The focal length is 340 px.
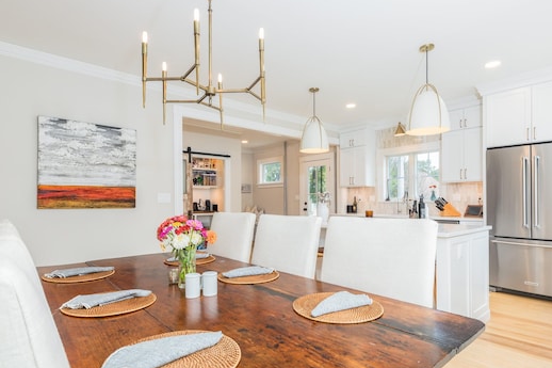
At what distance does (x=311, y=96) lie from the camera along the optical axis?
4392 mm

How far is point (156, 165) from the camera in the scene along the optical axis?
3.74 meters

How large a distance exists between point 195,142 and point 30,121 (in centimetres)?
322

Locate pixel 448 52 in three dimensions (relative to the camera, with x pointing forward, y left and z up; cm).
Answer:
(318, -160, 121)

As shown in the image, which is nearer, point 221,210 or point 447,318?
point 447,318

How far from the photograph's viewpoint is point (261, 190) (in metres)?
8.27

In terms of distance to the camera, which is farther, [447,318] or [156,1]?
[156,1]

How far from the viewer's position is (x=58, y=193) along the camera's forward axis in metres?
3.10

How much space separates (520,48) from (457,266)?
2.11 meters

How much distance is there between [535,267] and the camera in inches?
141

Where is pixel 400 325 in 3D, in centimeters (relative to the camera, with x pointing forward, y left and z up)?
(102, -38, -44)

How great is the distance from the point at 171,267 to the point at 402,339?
55.3 inches

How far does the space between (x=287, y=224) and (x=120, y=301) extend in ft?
3.60

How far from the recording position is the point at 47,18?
8.32 ft

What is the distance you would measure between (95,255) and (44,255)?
1.41ft

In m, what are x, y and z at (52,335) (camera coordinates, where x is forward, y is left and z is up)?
(0.53, 0.36, -0.24)

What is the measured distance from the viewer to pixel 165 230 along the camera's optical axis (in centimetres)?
146

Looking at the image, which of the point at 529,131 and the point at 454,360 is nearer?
the point at 454,360

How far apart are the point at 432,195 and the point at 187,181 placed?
4143 millimetres

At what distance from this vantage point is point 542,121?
3.67 m

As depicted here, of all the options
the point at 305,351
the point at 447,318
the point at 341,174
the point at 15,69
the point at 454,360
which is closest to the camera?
the point at 305,351

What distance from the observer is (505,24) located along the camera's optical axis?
268 centimetres

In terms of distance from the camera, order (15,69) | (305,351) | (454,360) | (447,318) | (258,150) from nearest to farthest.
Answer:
(305,351) < (447,318) < (454,360) < (15,69) < (258,150)
